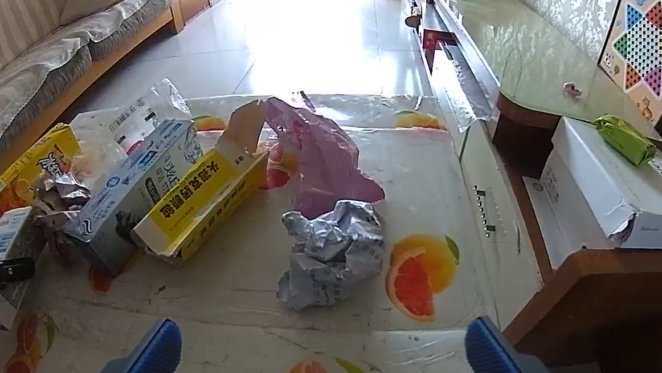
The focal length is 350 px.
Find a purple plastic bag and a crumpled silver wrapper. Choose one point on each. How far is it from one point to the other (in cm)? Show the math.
Purple plastic bag: pixel (321, 160), depth ~ 27.4 cm
Crumpled silver wrapper: pixel (332, 257), depth ~ 21.0 cm
Gap in the image plane ~ 7.0 cm
Depth gap = 27.4 - 21.0 = 6.4 cm
Total distance = sqrt(gap in the image plane**2 + depth gap**2) = sqrt(7.0**2 + 6.4**2) = 9.5 cm
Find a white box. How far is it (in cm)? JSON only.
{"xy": [623, 194], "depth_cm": 32.1}
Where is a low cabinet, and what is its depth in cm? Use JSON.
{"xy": [526, 52], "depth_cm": 64.9}
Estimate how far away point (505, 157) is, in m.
0.603
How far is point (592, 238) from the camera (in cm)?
37.5
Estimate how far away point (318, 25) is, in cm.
185.5
